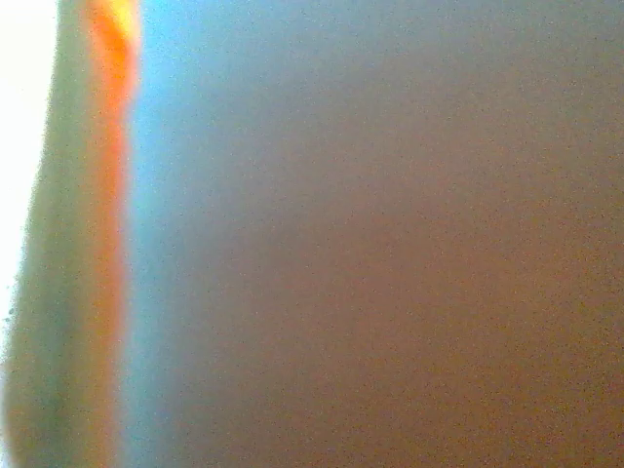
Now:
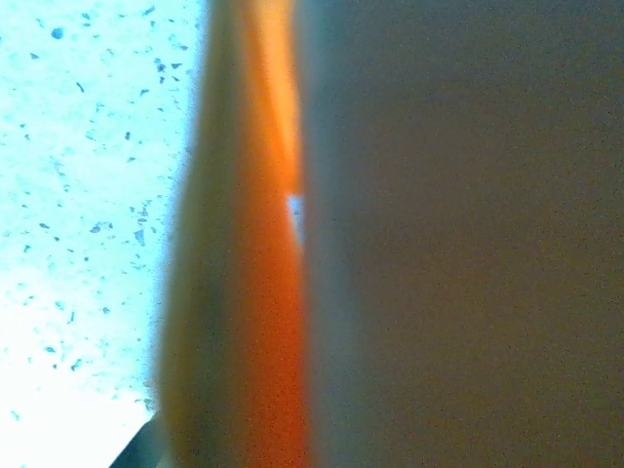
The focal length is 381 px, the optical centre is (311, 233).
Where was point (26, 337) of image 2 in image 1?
out of view
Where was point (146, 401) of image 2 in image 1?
out of view
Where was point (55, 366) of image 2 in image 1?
out of view
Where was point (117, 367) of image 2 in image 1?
out of view
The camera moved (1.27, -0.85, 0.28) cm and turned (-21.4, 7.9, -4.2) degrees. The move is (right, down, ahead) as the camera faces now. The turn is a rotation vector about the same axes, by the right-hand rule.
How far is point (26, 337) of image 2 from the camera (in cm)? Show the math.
Match in image 1: out of view, so can't triangulate
Depth by eye: about 10.4 cm
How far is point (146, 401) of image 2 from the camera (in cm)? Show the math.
Match in image 1: out of view, so can't triangulate
Depth by eye: about 10.6 cm
